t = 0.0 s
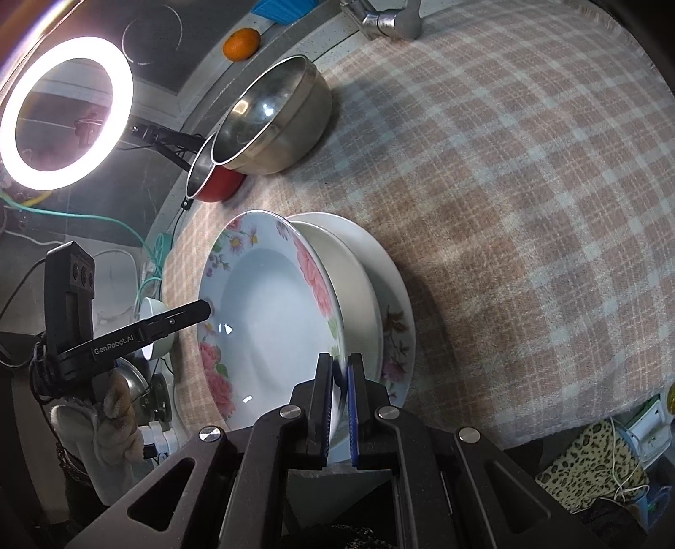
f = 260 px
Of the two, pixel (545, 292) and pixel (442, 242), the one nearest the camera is pixel (545, 292).
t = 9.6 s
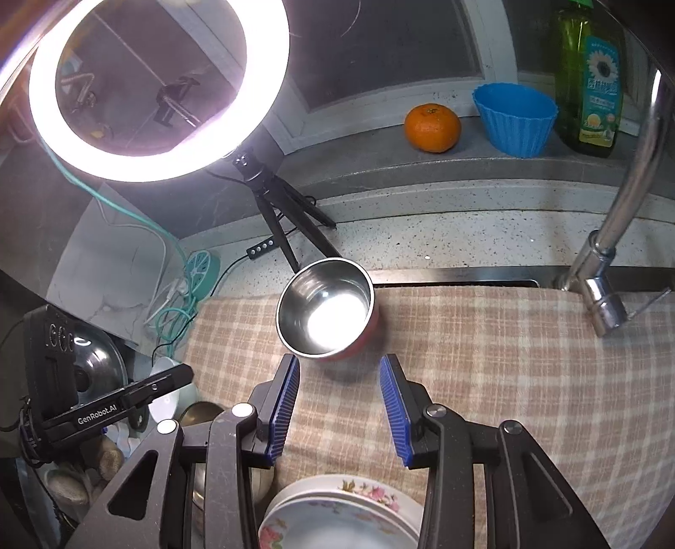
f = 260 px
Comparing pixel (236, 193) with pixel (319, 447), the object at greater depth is pixel (236, 193).
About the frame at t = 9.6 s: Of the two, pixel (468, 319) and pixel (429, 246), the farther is pixel (429, 246).
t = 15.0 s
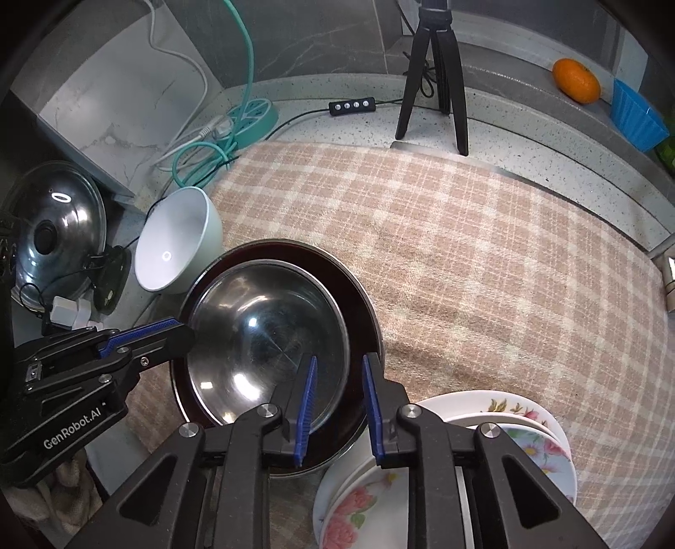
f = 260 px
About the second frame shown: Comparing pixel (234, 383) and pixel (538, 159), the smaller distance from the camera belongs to pixel (538, 159).
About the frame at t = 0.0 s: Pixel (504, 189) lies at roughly 139 mm from the camera.
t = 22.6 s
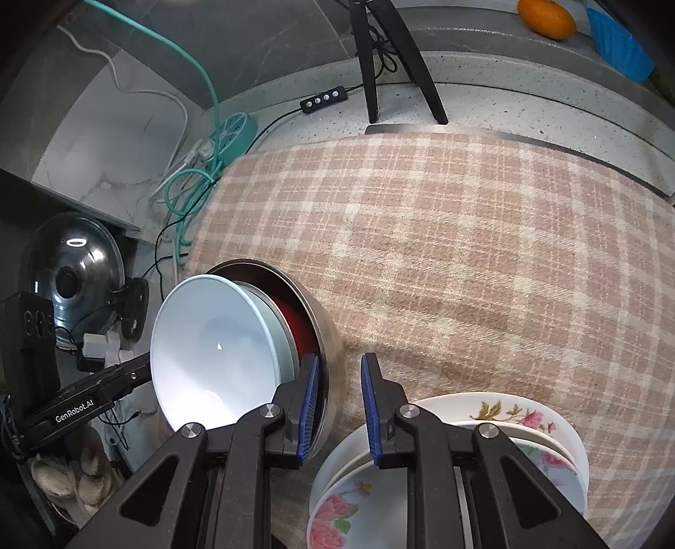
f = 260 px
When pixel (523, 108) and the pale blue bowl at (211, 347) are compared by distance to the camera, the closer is the pale blue bowl at (211, 347).
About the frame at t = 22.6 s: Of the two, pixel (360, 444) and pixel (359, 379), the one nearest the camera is pixel (360, 444).
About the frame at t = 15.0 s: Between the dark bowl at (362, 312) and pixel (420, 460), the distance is 86 mm.
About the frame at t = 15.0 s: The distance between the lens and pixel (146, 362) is 104 mm.
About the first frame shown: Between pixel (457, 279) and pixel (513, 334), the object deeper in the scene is pixel (457, 279).
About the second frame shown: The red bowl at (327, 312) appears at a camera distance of 300 mm.
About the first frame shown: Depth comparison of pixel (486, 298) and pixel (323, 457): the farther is pixel (486, 298).
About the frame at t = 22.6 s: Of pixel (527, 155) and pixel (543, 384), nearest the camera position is pixel (543, 384).
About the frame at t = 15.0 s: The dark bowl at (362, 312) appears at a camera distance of 135 mm.
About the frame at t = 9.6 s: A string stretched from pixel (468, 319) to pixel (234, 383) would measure 312 mm.
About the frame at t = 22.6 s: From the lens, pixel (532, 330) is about 134 mm away.
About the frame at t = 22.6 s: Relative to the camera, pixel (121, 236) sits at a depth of 455 mm.
